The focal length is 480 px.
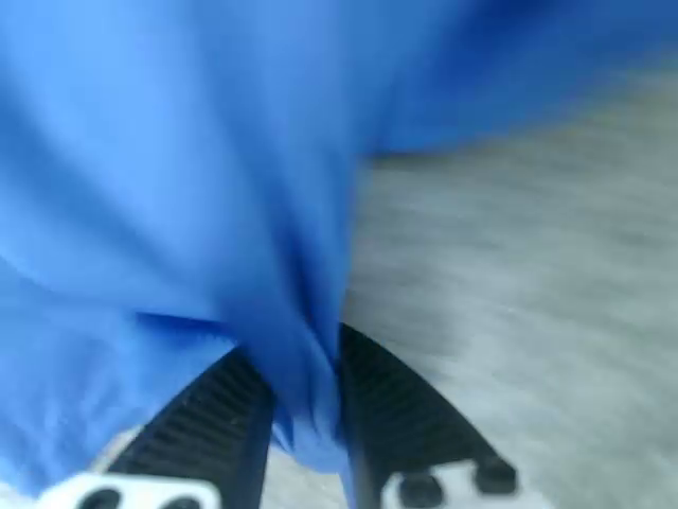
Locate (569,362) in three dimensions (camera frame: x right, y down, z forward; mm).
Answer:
(86, 40, 174)

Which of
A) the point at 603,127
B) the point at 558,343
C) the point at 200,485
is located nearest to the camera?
the point at 200,485

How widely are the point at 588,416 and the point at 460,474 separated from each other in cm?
15.2

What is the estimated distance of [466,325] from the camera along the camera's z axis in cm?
16.0

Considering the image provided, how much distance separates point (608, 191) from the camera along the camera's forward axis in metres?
0.131

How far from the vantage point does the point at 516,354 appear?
171 millimetres

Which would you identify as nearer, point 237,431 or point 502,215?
point 237,431

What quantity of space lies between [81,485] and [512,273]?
0.399 feet

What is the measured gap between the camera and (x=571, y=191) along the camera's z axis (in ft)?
0.429

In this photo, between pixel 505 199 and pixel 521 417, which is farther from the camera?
pixel 521 417

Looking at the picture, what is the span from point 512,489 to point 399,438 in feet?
0.070

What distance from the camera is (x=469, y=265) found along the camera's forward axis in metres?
0.145

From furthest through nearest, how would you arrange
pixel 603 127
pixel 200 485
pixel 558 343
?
1. pixel 558 343
2. pixel 603 127
3. pixel 200 485

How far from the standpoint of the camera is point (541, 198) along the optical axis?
13.2 cm

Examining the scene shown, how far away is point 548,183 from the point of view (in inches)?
5.11

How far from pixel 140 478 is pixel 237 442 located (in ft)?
0.058

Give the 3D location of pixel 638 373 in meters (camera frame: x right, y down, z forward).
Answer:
(0.115, 0.046, 0.181)

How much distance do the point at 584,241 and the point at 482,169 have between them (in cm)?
4.0

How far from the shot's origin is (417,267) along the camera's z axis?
14.5 centimetres

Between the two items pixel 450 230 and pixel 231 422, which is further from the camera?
pixel 450 230

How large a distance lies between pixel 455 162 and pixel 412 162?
1.2cm

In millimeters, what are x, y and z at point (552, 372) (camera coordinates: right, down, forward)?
(82, 45, 179)

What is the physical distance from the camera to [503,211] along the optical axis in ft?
0.441
